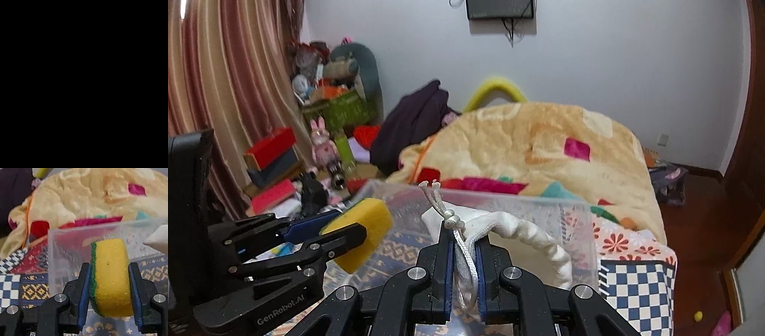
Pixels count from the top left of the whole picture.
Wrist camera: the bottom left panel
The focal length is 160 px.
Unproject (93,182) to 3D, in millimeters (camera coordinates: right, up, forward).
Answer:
(37, 308, 667)

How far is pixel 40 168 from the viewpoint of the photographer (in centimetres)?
130.5

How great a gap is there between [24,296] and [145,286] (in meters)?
0.196

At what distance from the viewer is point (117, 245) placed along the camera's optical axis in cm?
13.6

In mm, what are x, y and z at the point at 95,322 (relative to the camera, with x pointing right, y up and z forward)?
(11, -93, 199)

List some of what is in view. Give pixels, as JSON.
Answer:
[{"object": "clear plastic bin", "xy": [68, 256]}]

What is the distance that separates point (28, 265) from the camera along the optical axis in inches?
13.18

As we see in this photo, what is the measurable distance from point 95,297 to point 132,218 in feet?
1.346

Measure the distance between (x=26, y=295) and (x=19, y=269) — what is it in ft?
0.350

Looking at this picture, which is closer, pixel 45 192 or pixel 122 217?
pixel 122 217

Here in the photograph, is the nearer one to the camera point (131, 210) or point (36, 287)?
point (36, 287)

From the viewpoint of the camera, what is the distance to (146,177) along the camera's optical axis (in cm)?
68.6

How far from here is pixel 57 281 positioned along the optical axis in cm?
16.4

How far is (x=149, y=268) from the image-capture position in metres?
0.245

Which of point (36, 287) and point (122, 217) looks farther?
point (122, 217)

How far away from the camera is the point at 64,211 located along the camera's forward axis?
609 mm

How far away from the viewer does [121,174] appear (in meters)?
0.672

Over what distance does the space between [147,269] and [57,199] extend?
51.8 cm
